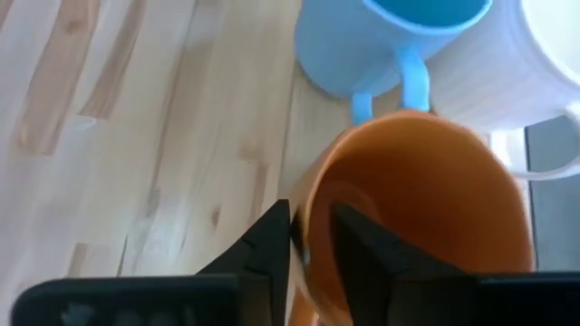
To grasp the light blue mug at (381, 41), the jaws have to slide right.
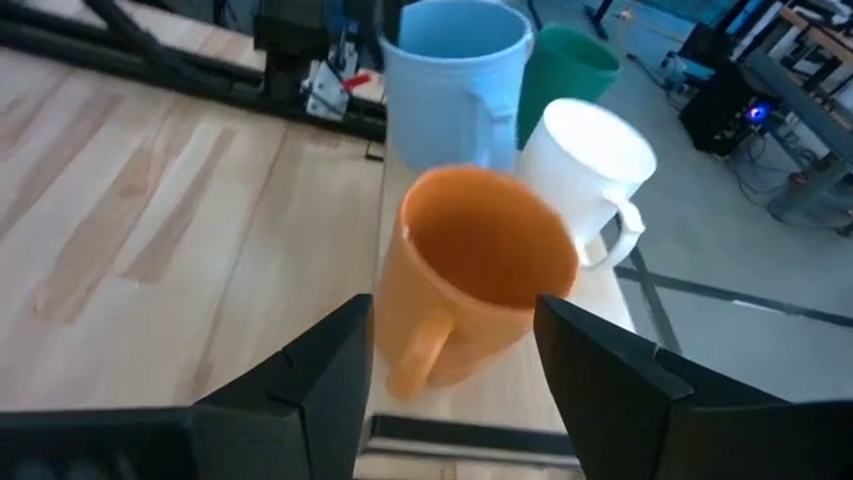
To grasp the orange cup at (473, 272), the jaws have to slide right.
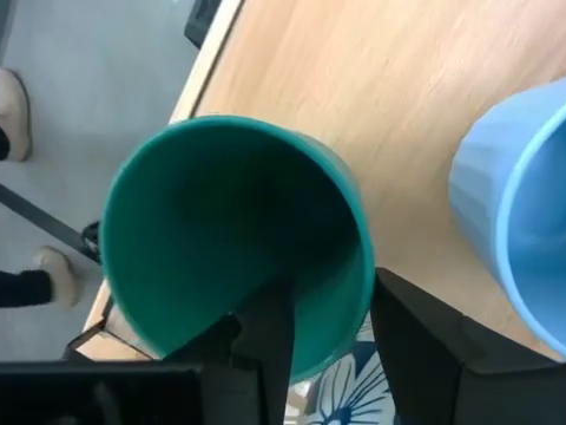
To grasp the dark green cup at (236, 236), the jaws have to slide left.
